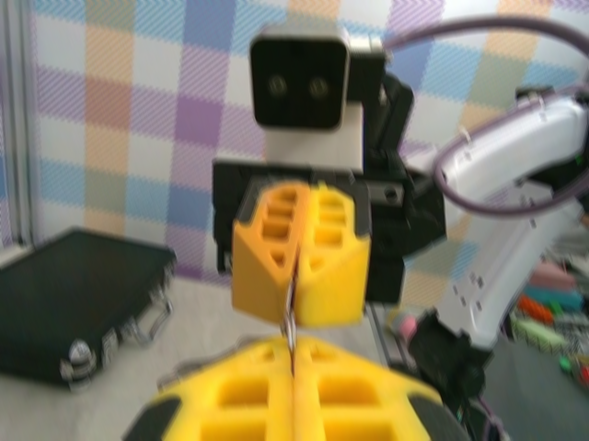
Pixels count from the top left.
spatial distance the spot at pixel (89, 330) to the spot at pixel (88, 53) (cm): 52
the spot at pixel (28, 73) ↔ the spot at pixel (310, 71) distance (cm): 74
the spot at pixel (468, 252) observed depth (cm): 76
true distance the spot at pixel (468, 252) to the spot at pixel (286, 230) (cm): 74
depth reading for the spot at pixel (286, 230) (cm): 13
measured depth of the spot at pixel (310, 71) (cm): 15
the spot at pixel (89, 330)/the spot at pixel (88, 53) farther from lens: spot at pixel (88, 53)
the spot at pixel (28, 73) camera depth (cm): 67
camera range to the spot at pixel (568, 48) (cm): 64
